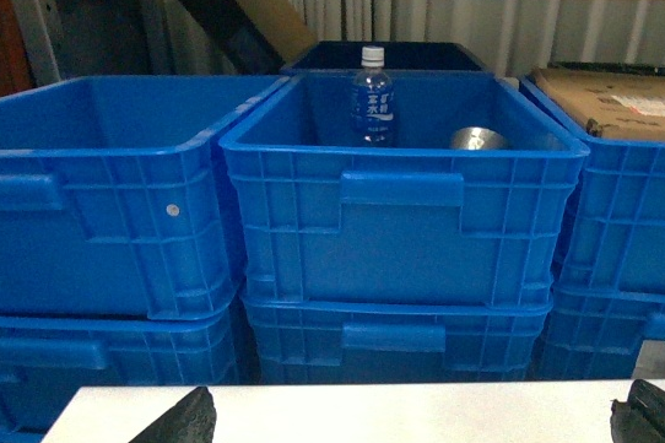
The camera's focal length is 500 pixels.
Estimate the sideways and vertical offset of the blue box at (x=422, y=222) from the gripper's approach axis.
1.3 in right, 4.4 in down
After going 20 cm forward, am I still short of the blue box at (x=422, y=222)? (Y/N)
Y
